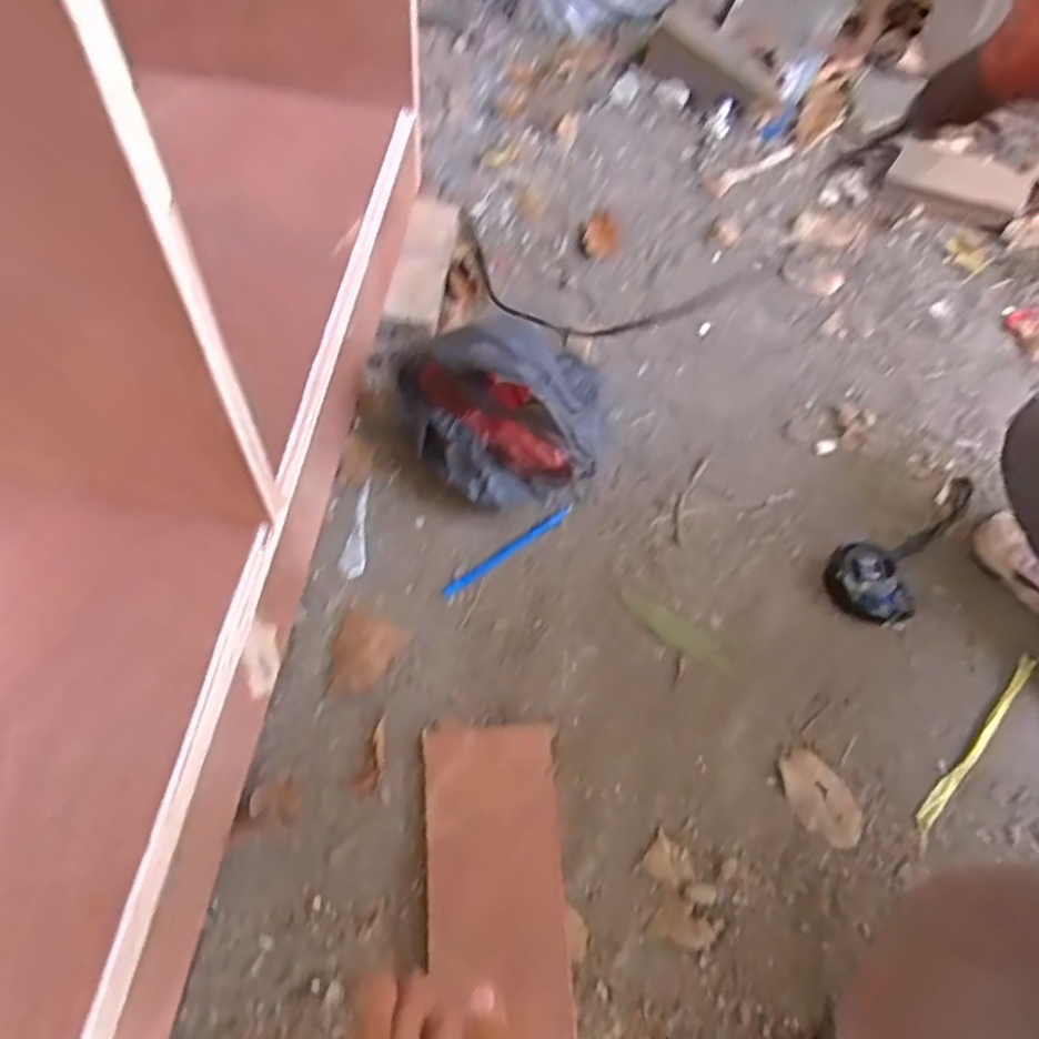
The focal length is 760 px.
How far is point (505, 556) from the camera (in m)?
0.673
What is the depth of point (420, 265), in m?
0.834
